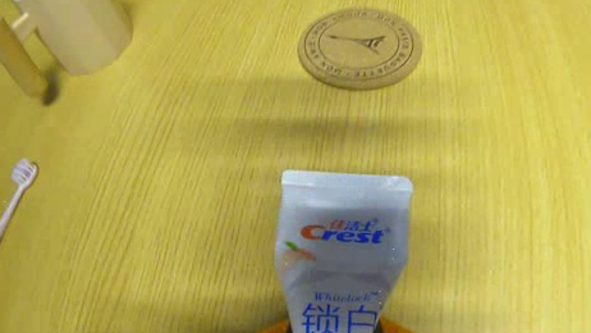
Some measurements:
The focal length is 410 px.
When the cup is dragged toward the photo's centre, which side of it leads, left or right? right
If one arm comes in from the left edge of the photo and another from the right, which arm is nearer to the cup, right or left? left
